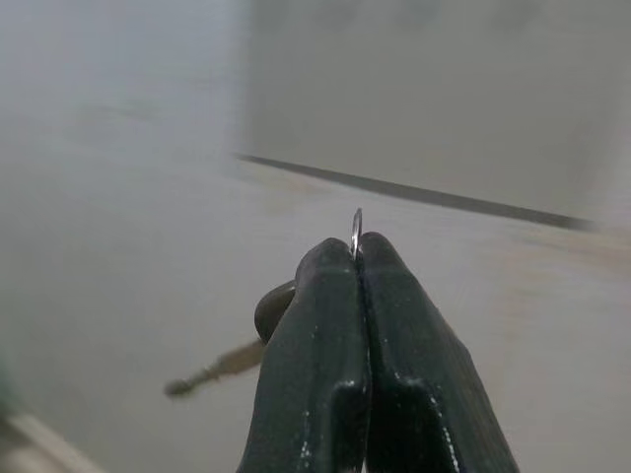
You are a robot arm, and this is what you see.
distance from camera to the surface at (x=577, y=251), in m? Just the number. 0.269
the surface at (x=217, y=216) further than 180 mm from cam Yes.
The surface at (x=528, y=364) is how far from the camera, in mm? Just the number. 310
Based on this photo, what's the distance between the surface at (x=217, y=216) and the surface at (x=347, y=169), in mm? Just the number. 168
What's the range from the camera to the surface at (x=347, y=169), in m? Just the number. 0.337
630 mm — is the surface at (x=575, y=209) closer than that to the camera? Yes.
